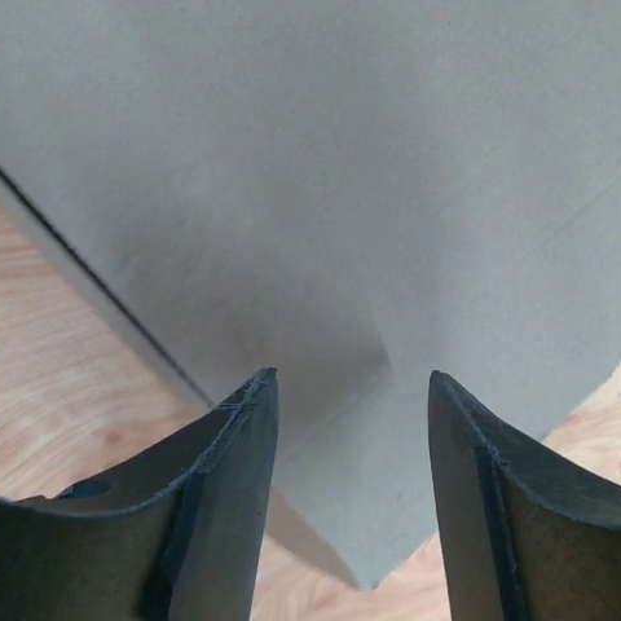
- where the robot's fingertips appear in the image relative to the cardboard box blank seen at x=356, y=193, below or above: below
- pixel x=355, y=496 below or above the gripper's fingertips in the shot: below
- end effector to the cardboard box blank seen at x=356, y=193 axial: 5 cm
